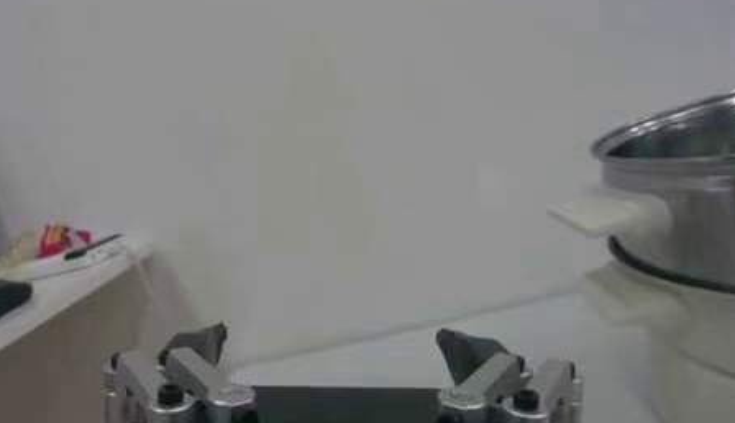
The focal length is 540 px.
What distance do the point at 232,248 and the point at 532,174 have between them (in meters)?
0.39

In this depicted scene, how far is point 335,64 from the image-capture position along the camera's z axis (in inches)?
25.86

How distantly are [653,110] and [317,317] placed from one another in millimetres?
482

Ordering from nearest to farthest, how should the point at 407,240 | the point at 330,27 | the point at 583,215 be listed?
1. the point at 583,215
2. the point at 330,27
3. the point at 407,240

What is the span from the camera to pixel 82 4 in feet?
2.13

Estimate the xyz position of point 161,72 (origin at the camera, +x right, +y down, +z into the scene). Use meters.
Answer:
(-0.264, -0.177, 0.665)

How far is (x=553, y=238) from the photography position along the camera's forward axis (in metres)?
0.70

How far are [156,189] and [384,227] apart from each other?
30.7 cm

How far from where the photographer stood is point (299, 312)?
72.8 cm

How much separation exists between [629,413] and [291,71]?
1.635 feet

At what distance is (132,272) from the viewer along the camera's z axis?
0.72m

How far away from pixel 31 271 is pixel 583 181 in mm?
676

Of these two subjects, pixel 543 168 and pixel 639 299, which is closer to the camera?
pixel 639 299

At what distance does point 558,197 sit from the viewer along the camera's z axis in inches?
26.98

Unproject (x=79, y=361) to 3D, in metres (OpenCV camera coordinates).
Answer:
(-0.424, 0.222, 0.756)

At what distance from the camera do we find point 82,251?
0.62 m

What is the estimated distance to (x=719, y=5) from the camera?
2.074 feet

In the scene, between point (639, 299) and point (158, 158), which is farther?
point (158, 158)

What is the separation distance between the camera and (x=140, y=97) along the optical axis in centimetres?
67.2

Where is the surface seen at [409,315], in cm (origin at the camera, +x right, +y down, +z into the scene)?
(5.3, 13.7, 72.3)

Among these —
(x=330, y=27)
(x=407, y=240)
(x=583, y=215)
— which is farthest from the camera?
(x=407, y=240)

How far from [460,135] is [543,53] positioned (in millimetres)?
132

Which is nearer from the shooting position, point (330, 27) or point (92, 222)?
point (330, 27)
